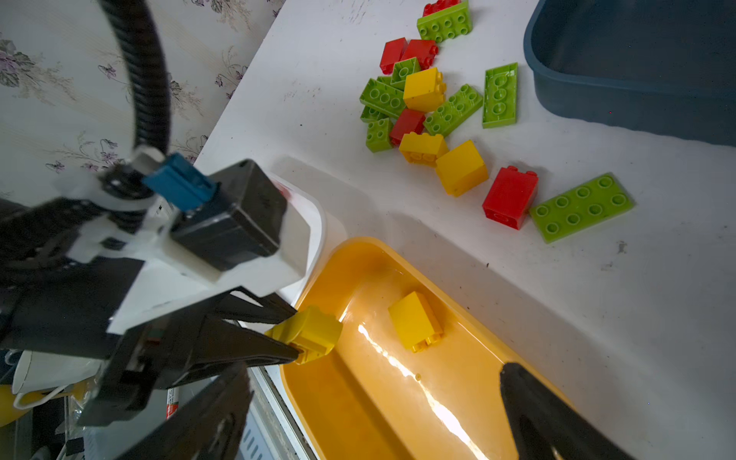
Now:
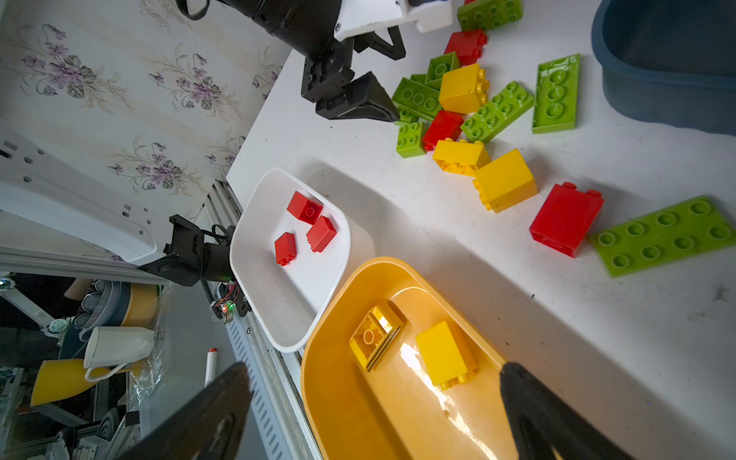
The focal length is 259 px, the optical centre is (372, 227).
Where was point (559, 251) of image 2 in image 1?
[506, 224]
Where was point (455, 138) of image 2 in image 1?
[419, 132]
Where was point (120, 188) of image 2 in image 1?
[61, 189]
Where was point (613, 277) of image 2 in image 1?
[548, 242]
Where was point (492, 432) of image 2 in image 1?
[460, 386]
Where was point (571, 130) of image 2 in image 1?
[512, 125]
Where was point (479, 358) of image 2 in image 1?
[445, 324]
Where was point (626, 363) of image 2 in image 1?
[560, 310]
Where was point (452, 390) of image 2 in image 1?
[422, 353]
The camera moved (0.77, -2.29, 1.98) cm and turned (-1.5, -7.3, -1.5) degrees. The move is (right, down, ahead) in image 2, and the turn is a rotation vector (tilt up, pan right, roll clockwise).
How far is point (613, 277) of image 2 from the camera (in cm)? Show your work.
Same point in image 1: (548, 242)
Lens distortion: small
Corrected for the turn = (548, 242) rotated by (1.5, 7.3, 1.5) degrees = (600, 242)
Shift in y = 242 − 277 = -35 px
Pixels from centre = 242 − 227 = 15 px
Depth = (focal length × move down − pixels from centre × move ahead) ÷ shift = (259 × (-2.29) − 15 × 1.98) ÷ (-35) = (-593.11 − 29.7) ÷ (-35) = -622.81 ÷ (-35) = 17.8 cm
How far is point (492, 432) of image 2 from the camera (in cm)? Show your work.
Same point in image 1: (460, 386)
Lens distortion: small, but non-square pixels can throw off triangulation
Depth by eye ≈ 20.5 cm
